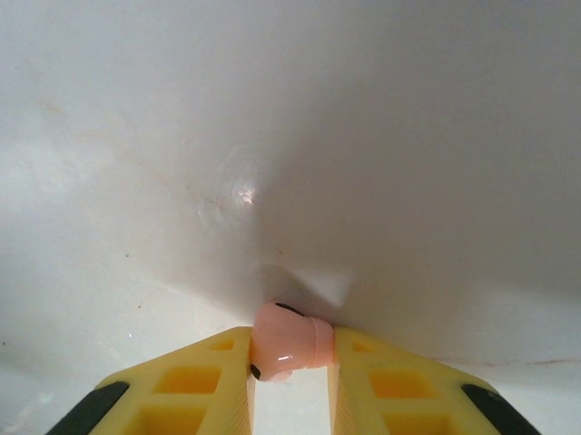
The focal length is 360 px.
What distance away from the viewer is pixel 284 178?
71 mm

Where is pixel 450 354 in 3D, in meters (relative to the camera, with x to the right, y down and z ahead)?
(0.038, 0.033, 0.083)

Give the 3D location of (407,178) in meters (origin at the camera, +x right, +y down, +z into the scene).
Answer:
(0.021, -0.007, 0.064)

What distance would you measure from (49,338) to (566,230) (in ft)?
0.576

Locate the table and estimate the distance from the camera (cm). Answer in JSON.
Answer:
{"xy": [290, 136], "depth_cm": 6.6}

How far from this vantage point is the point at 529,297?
69 millimetres

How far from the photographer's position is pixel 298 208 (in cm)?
7.4

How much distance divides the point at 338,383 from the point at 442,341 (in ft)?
0.091

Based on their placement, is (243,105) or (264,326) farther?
(264,326)

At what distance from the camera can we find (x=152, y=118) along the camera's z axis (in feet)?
0.239

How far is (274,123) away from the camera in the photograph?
0.215 ft

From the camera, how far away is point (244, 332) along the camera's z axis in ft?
0.280

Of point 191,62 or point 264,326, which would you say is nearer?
point 191,62

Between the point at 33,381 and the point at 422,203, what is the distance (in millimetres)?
210

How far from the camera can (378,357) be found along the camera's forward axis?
7.4cm

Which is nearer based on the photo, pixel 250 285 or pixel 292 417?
pixel 250 285

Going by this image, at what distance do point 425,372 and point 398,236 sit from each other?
0.026 m

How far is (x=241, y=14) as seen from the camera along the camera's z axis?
5.7cm
